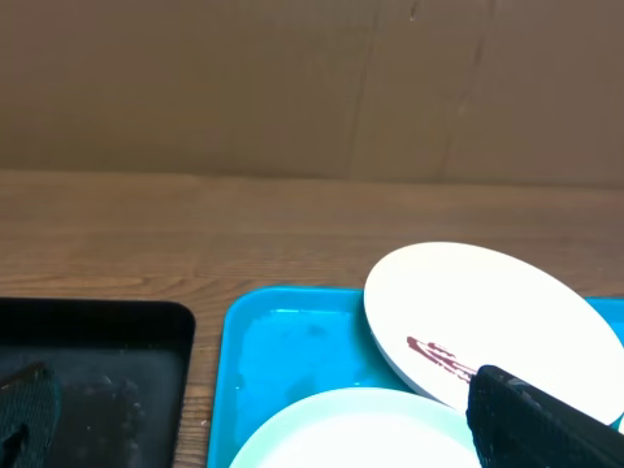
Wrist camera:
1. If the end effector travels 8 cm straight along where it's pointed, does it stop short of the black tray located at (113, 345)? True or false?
True
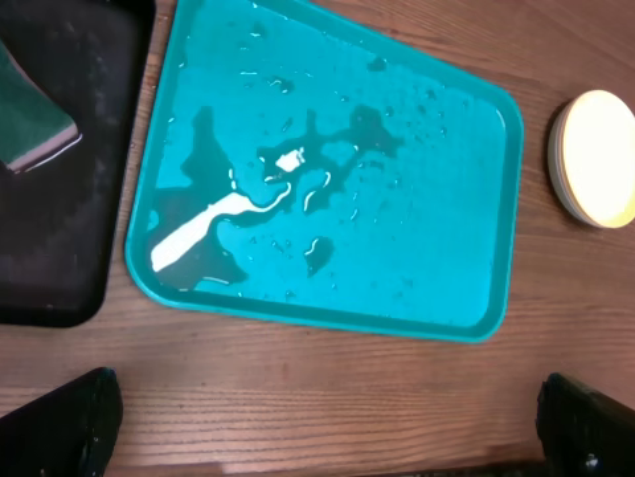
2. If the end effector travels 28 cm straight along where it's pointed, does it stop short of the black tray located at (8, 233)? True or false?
False
